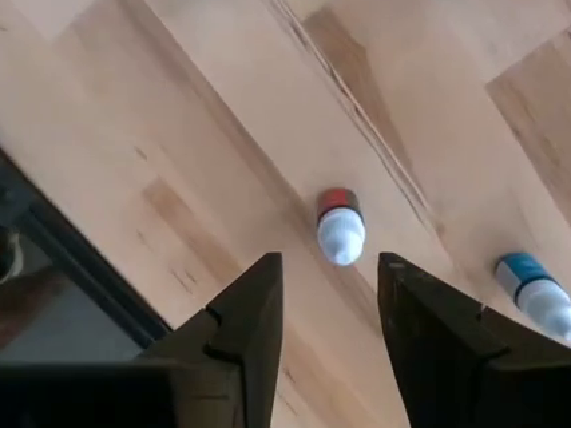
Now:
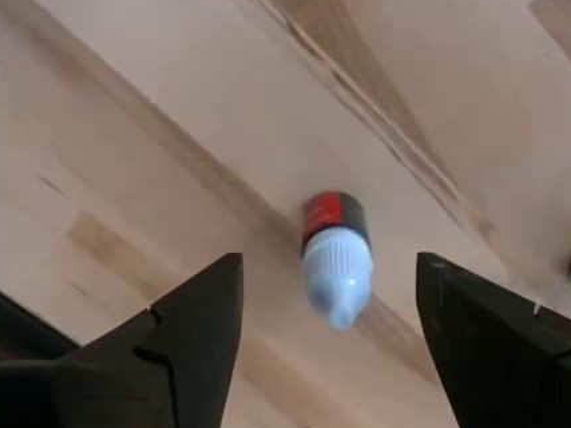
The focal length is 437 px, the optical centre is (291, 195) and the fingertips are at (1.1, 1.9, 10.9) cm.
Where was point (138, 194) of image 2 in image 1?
[203, 170]
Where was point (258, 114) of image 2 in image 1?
[299, 126]
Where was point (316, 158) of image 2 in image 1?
[332, 162]
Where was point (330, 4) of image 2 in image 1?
[361, 64]
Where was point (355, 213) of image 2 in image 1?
[354, 203]
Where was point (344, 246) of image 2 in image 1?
[348, 219]
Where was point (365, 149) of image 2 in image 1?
[366, 161]
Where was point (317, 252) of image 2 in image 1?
[330, 220]
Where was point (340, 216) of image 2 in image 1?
[345, 202]
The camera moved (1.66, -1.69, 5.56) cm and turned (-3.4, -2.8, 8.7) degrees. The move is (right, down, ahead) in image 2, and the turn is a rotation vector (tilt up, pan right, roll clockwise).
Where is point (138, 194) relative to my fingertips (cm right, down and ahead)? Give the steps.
Match in image 1: (203, 170)
Lens distortion: small
Without the rotation = (203, 170) rotated by (3.4, 2.8, -8.7) degrees = (220, 156)
Disparity in x = 220 - 138 = 82 px
Pixels from centre = 220 - 291 = -71 px
Depth = (focal length * move right - pixels from centre * move ahead) / disparity = (437 * 1.66 - (-71) * 5.56) / 82 = (725.42 - (-394.76)) / 82 = 1120.18 / 82 = 13.7 cm
Right of the camera = (x - centre x) * depth / focal length = (138 - 291) * 13.7 / 437 = -4.8 cm
Down from the camera = (y - centre y) * depth / focal length = (194 - 195) * 13.7 / 437 = 0.0 cm
From the fingertips = (right, down, depth) - fingertips = (-4.8, 0.0, 13.7) - (1.1, 1.9, 10.9) = (-5.9, -1.9, 2.8) cm
Between the fingers? no
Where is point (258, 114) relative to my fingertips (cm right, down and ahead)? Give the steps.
Match in image 1: (299, 126)
Lens distortion: small
Without the rotation = (299, 126) rotated by (3.4, 2.8, -8.7) degrees = (308, 97)
Disparity in x = 308 - 258 = 50 px
Pixels from centre = 308 - 291 = 17 px
Depth = (focal length * move right - pixels from centre * move ahead) / disparity = (437 * 1.66 - 17 * 5.56) / 50 = (725.42 - 94.52) / 50 = 630.9 / 50 = 12.6 cm
Right of the camera = (x - centre x) * depth / focal length = (258 - 291) * 12.6 / 437 = -1.0 cm
Down from the camera = (y - centre y) * depth / focal length = (114 - 195) * 12.6 / 437 = -2.3 cm
From the fingertips = (right, down, depth) - fingertips = (-1.0, -2.3, 12.6) - (1.1, 1.9, 10.9) = (-2.1, -4.2, 1.7) cm
Between the fingers? no
